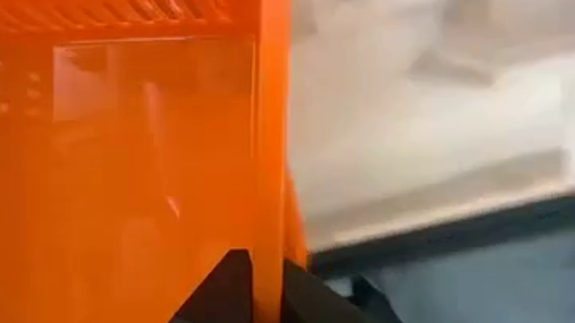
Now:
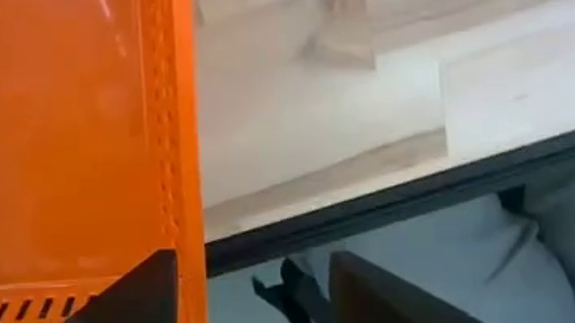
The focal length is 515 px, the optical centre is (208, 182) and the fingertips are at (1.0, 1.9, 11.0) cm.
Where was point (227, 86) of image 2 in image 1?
[332, 98]
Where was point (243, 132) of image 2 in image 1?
[345, 146]
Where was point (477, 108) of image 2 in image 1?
out of view
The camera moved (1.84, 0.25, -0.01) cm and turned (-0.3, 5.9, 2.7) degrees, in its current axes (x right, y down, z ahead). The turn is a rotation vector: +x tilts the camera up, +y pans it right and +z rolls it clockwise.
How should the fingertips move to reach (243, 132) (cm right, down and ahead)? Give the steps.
In image 1: (345, 146)
Lens distortion: small
Corrected for the turn = (345, 146) rotated by (0.3, -5.9, -2.7) degrees = (288, 139)
Parallax in x = 288 - 243 = 45 px
Pixels from centre = 288 - 208 = 80 px
Depth = (focal length · move right - pixels from centre · move ahead) / parallax = (515 · 1.84 - 80 · (-0.01)) / 45 = (947.6 - (-0.8)) / 45 = 948.4 / 45 = 21.1 cm
Right of the camera = (x - centre x) · depth / focal length = (243 - 208) · 21.1 / 515 = 1.4 cm
Down from the camera = (y - centre y) · depth / focal length = (132 - 182) · 21.1 / 515 = -2.0 cm
Offset = (right, down, depth) - fingertips = (1.4, -2.0, 21.1) - (1.0, 1.9, 11.0) = (0.4, -3.9, 10.1) cm
Between the fingers? no
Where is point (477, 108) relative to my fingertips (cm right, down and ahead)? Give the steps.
In image 1: out of view, so can't triangulate
Estimated depth ≈ 20.3 cm
Right of the camera = (x - centre x) · depth / focal length = (477 - 208) · 20.3 / 515 = 10.6 cm
Down from the camera = (y - centre y) · depth / focal length = (108 - 182) · 20.3 / 515 = -2.9 cm
Offset = (right, down, depth) - fingertips = (10.6, -2.9, 20.3) - (1.0, 1.9, 11.0) = (9.6, -4.8, 9.3) cm
Between the fingers? no
